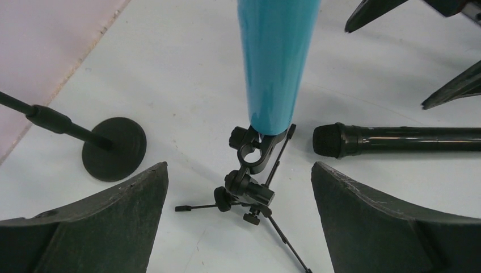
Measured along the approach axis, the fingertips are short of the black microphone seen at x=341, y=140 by 11.5 centimeters.
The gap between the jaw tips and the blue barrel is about 8.6 centimeters.
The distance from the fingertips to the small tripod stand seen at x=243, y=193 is 2.7 centimeters.
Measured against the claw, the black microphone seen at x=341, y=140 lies right.
